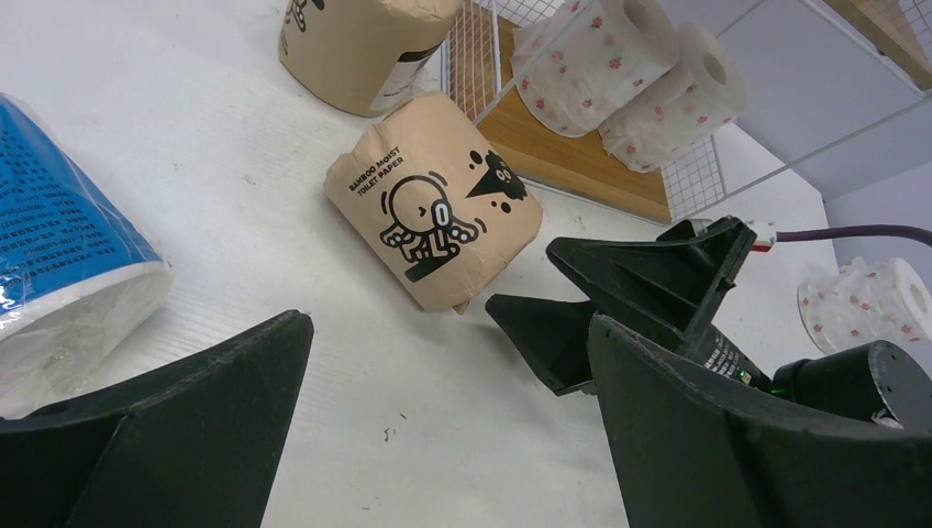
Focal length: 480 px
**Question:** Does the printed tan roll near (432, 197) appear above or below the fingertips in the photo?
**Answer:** In the photo, the printed tan roll near (432, 197) is above the fingertips.

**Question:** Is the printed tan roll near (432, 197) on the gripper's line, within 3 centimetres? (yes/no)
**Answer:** no

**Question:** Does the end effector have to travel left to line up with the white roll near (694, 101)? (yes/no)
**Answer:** no

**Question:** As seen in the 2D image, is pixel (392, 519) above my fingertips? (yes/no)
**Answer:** No.

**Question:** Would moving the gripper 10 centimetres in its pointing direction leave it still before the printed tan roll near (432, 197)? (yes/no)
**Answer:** yes

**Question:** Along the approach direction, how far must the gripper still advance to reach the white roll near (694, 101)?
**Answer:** That'd be 13.0 inches.

